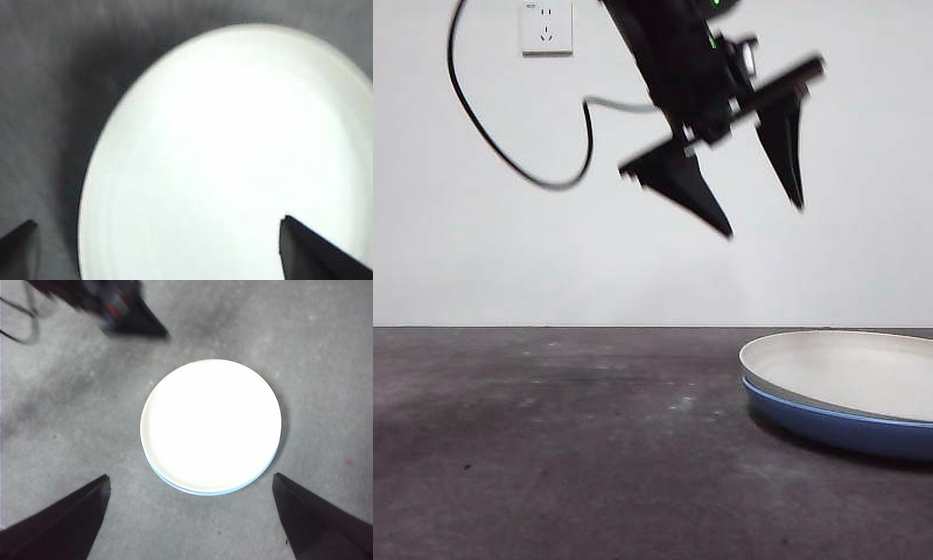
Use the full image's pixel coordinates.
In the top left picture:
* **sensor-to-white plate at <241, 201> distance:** 29.0 cm.
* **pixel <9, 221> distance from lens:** 24.6 cm.
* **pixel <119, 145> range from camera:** 25.8 cm.
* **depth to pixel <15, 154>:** 24.9 cm.
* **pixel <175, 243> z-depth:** 27.2 cm.
